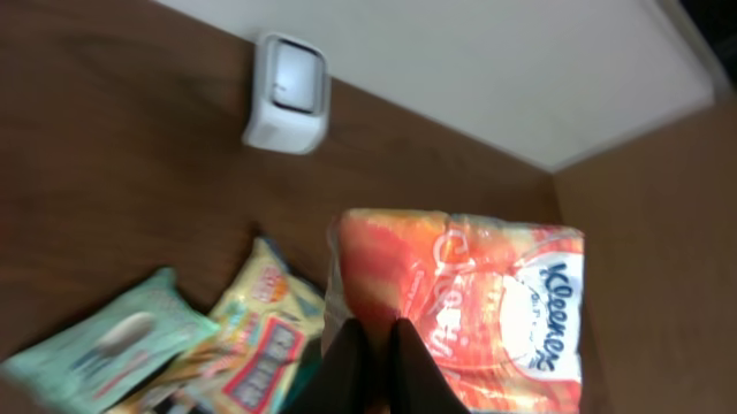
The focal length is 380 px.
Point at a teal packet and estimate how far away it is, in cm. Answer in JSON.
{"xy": [81, 369], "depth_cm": 28.2}
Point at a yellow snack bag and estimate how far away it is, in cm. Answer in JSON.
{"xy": [232, 375], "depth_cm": 33.5}
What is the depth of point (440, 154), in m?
0.709
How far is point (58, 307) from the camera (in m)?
0.307
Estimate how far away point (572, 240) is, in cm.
12.2
